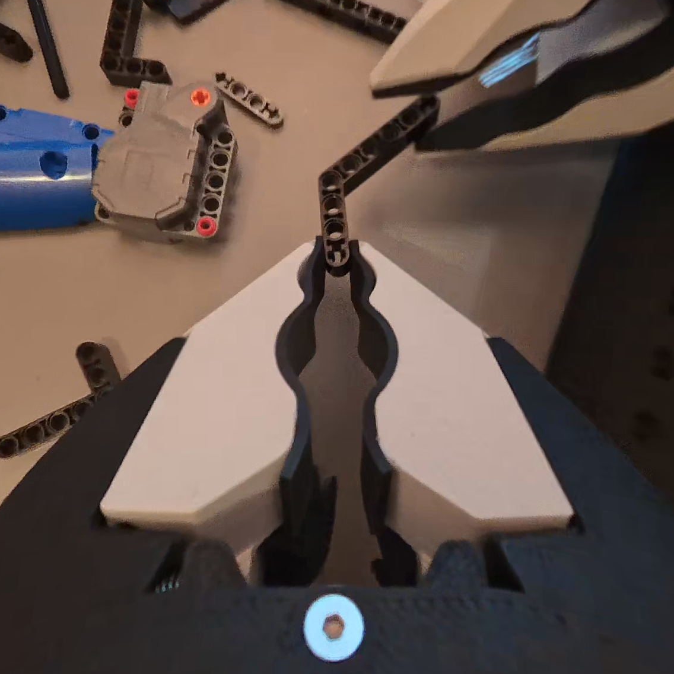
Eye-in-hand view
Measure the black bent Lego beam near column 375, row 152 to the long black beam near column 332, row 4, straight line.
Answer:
Roughly 8.0 centimetres in a straight line.
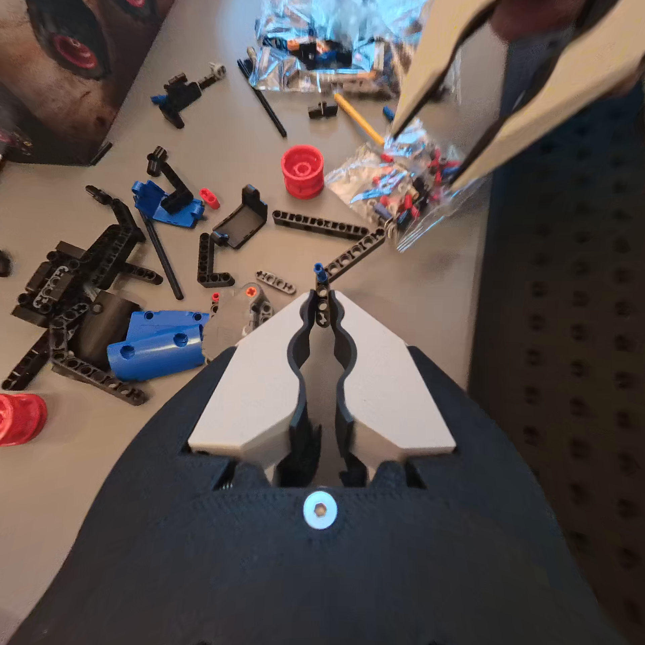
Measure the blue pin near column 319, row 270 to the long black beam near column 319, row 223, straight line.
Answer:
Roughly 7.2 centimetres in a straight line.
